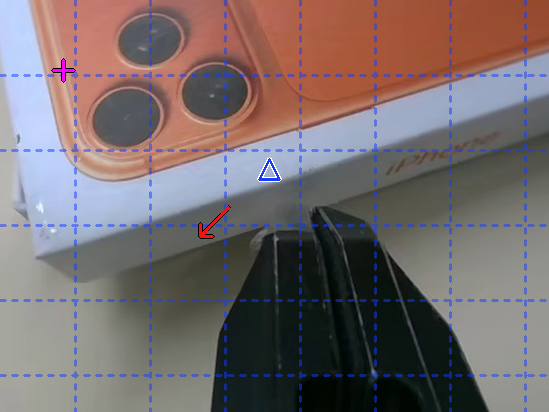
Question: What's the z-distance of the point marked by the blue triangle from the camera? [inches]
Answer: 3.6 inches.

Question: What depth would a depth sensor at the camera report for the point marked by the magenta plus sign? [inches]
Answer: 3.8 inches.

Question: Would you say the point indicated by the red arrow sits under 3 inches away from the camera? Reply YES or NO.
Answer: NO.

